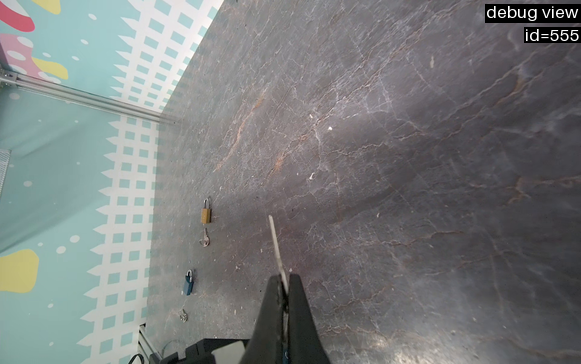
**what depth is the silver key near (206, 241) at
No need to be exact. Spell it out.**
three hundred seventy-two millimetres

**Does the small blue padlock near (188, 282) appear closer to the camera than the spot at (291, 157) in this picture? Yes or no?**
no

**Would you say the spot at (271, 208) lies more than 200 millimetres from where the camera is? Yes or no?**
yes

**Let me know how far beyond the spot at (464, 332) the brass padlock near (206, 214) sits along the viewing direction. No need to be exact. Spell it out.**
two hundred fifty-one millimetres

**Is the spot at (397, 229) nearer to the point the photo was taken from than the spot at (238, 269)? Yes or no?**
yes

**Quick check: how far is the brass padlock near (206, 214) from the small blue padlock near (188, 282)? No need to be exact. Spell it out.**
one hundred forty millimetres

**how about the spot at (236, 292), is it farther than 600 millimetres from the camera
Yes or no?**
no

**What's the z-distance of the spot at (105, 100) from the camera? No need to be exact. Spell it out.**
seven hundred fifty millimetres

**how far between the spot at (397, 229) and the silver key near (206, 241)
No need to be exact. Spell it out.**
three hundred thirty millimetres

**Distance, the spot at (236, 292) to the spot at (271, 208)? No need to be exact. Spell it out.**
one hundred thirty-one millimetres

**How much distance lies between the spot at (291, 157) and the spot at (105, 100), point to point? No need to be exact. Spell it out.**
eight hundred eighty-two millimetres

